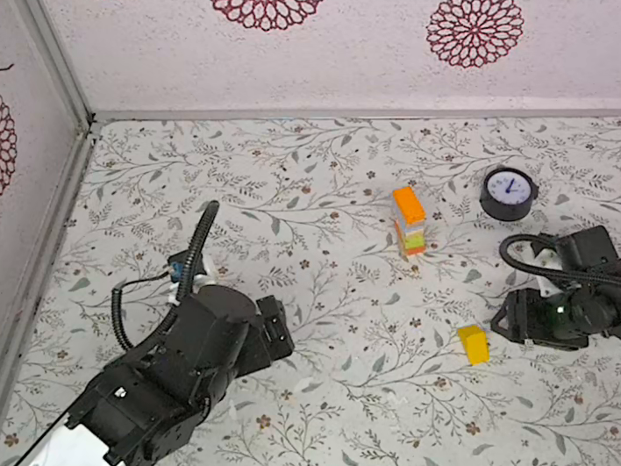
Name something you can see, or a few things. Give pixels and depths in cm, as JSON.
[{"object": "black round pressure gauge", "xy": [509, 193], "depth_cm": 109.3}]
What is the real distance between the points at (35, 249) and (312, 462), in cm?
61.3
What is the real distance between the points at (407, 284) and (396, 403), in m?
0.189
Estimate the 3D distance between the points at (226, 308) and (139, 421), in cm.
11.5
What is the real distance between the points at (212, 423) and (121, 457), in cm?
38.9
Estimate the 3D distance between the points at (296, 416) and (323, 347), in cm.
10.4
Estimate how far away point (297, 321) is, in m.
0.968
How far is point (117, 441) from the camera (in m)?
0.509
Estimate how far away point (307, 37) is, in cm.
115.1
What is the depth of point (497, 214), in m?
1.089
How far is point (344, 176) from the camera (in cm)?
115.1
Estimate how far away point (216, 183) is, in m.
1.136
